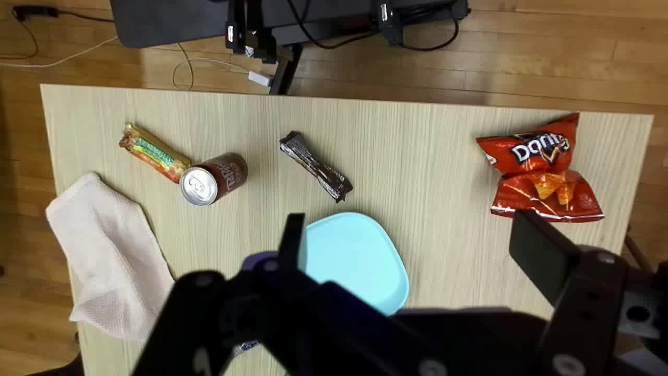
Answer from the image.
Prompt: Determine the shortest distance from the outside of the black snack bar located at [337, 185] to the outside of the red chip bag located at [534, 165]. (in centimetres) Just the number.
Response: 18.3

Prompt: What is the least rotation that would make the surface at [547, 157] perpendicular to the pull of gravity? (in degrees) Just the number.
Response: 10

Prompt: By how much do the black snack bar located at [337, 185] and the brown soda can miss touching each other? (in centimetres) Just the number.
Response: 6.3

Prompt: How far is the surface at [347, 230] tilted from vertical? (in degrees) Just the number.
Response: 89

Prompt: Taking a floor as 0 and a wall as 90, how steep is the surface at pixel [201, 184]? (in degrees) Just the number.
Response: 2

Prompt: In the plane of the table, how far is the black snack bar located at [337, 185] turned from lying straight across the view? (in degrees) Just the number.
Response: 42

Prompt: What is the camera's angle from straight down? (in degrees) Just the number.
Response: 18

